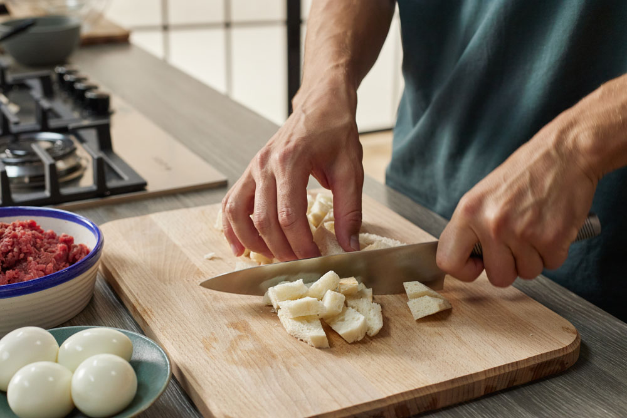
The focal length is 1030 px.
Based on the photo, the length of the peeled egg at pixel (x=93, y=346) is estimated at 4.9 centimeters.
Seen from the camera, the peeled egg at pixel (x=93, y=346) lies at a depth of 70.7 centimeters.
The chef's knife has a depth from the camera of 87.9 centimeters.
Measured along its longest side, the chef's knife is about 33.8 centimeters.
